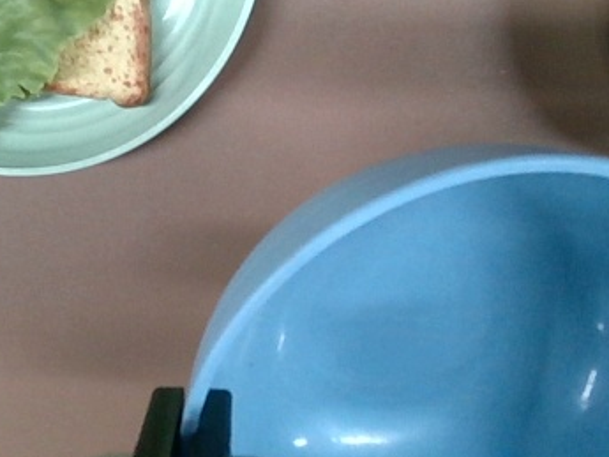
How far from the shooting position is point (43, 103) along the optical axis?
279mm

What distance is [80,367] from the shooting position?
0.327 m

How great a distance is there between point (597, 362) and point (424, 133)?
0.447 ft

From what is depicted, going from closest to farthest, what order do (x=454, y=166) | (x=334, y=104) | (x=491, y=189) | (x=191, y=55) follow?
(x=454, y=166)
(x=491, y=189)
(x=191, y=55)
(x=334, y=104)

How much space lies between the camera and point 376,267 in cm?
18.8

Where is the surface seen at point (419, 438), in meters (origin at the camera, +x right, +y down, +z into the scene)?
(0.033, 0.062, 0.209)

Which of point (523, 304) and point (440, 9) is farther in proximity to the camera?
point (440, 9)

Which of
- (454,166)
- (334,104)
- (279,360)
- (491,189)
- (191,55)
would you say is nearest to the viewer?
(454,166)

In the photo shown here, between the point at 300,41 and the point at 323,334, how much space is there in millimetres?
142

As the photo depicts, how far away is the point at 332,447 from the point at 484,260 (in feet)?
0.230

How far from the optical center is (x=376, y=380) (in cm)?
20.5

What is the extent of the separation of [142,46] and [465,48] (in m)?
0.136

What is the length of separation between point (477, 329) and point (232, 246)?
140 mm

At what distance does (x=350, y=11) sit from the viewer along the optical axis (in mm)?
285

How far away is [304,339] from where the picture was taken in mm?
195

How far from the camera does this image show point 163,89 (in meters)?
0.275

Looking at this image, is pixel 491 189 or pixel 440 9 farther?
pixel 440 9

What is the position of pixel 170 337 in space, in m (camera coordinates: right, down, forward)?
(-0.064, 0.052, 0.325)

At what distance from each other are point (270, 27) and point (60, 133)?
0.326 feet

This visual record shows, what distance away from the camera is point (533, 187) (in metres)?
0.170

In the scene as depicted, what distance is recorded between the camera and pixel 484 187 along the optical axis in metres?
0.173

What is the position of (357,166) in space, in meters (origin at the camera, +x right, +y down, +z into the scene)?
(0.023, -0.028, 0.306)

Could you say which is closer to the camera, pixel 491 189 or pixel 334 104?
pixel 491 189
